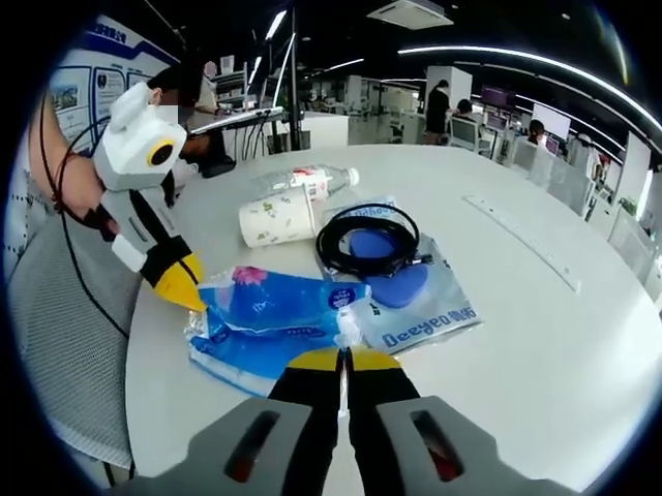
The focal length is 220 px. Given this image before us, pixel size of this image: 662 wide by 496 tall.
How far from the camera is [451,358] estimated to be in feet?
0.49

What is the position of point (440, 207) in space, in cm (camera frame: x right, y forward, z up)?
(17.4, 35.3, 8.0)

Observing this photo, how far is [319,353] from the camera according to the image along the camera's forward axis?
9.7 centimetres

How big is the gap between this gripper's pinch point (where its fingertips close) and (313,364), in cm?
4.8

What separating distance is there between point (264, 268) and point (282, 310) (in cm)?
8.0

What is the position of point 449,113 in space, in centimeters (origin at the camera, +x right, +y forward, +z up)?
(160.3, 246.2, 206.7)

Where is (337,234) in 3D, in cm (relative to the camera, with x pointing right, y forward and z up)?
(-0.4, 25.7, 2.1)

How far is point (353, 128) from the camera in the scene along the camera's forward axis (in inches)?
169.30

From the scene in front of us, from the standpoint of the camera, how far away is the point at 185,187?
451 millimetres

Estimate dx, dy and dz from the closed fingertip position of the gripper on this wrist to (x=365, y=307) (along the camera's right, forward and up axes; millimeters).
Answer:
(10, 58, 7)

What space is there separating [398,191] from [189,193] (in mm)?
467

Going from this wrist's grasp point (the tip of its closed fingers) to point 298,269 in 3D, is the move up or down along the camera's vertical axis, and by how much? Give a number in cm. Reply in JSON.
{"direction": "up", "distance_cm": 3.7}

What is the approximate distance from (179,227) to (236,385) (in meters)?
0.30

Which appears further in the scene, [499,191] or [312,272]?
[499,191]

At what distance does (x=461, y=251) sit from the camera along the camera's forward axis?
0.26m

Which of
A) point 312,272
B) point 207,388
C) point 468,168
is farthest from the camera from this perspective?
point 468,168

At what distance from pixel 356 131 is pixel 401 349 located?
4.89 meters

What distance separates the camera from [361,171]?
47.9cm

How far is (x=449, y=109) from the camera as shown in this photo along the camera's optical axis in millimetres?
2469

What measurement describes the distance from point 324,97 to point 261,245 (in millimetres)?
5836

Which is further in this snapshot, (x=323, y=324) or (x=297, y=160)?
(x=297, y=160)

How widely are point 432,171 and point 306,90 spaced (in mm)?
5584

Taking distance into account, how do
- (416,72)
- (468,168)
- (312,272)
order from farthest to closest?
(416,72) → (468,168) → (312,272)

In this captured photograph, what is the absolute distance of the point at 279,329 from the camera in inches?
6.21

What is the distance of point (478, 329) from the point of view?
0.554 feet

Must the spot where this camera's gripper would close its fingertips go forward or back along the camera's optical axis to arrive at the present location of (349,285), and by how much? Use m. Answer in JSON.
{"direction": "forward", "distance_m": 0.047}

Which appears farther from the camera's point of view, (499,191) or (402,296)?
(499,191)
